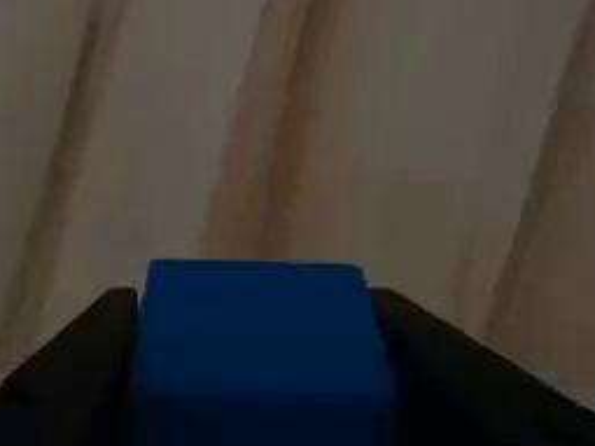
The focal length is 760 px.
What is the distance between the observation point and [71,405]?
69mm

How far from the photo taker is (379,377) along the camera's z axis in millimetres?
85

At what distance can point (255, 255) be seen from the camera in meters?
0.244

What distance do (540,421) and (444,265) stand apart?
17.5 cm

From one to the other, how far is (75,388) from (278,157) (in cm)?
17.3

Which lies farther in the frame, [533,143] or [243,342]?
[533,143]

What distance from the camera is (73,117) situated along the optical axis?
23.8cm

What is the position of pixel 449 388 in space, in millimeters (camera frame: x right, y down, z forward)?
(15, 16, 78)

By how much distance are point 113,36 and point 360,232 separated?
0.101 meters

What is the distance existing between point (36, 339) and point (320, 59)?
13.1cm

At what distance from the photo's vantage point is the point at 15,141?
0.783 feet

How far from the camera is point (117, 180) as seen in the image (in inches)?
9.48

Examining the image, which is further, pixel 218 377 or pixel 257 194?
pixel 257 194

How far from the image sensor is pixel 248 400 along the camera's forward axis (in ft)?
0.262

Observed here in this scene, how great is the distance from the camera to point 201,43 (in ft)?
0.775

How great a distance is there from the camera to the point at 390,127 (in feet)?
0.788

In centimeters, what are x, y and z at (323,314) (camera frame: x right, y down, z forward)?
(0.3, 1.1, 9.3)

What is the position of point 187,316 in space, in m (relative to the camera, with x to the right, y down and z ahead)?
(-0.013, 0.011, 0.090)

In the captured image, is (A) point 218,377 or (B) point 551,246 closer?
(A) point 218,377

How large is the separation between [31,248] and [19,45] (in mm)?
67
